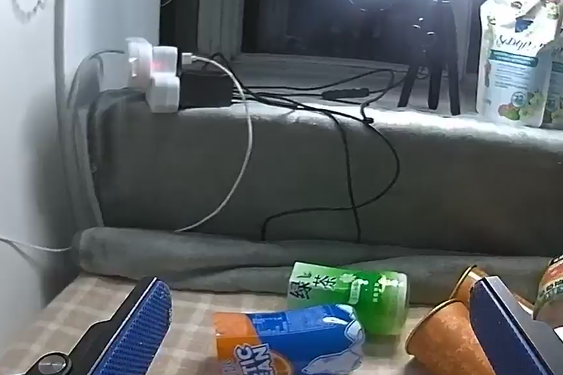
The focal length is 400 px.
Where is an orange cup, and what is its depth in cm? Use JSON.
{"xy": [442, 340], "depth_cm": 30.8}
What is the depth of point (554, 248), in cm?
45.6
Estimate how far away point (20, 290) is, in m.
0.36
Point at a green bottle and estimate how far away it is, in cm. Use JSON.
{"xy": [377, 296], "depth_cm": 36.1}
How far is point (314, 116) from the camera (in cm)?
42.9
